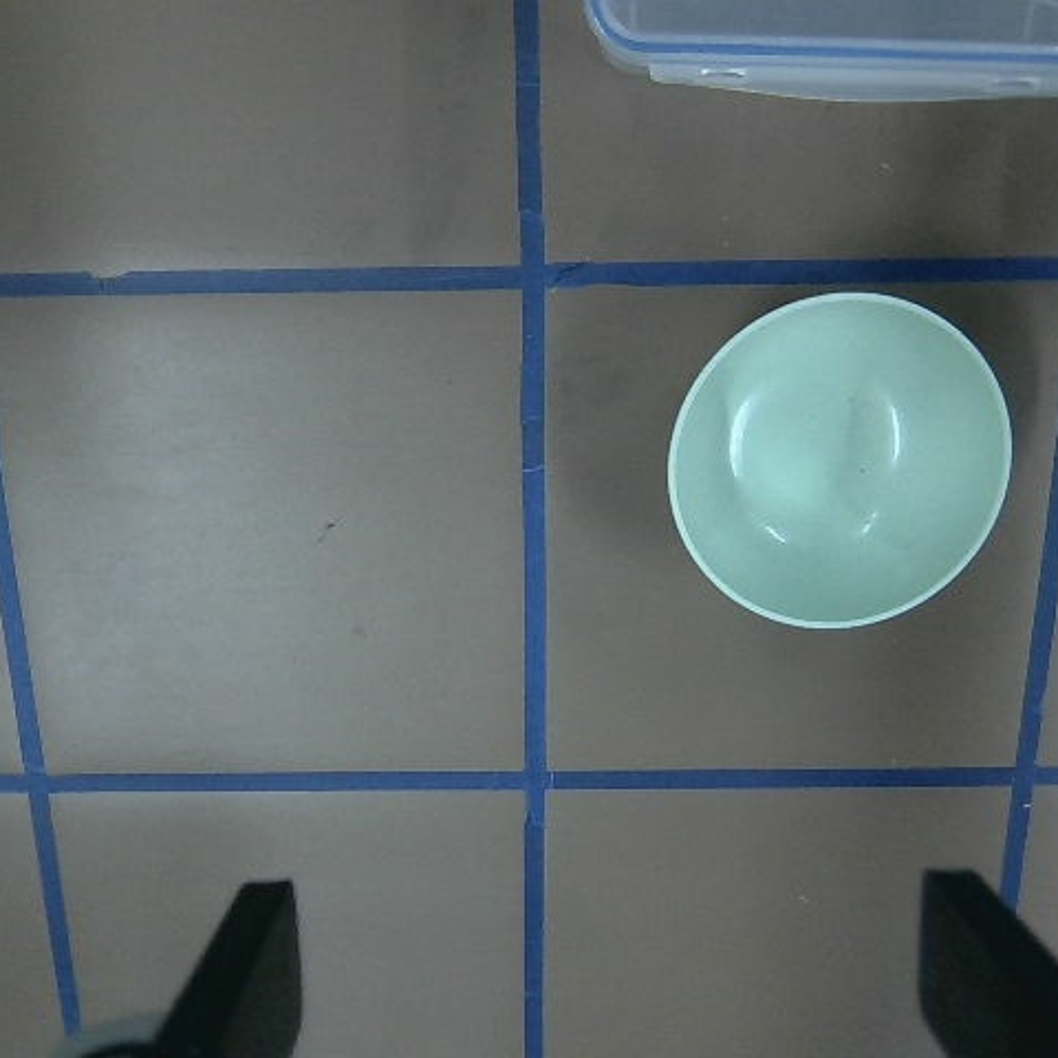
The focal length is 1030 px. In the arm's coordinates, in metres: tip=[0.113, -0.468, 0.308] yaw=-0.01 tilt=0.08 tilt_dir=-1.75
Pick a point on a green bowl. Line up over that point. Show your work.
Green bowl: at (843, 441)
Spot straight below the gripper: (563, 525)
Gap right in the picture ≈ 0.125 m
Gap up in the picture ≈ 0.035 m
Picture right, in the arm's axes = (cos(yaw), sin(yaw)) = (cos(-0.01), sin(-0.01)) = (1.000, -0.010)
Picture up, in the arm's axes = (-sin(yaw), cos(yaw)) = (0.010, 1.000)
Move = gap right × picture right + gap up × picture up = 0.125 × (1.000, -0.010) + 0.035 × (0.010, 1.000) = (0.125, 0.034) m
Target = tip + move = (0.113, -0.468) + (0.125, 0.034) = (0.238, -0.434) m
Distance to move = √(0.125² + 0.034²) = 0.130 m
Lined up to begin with (within 0.02 m)? 0.130 ≥ 0.02, so no
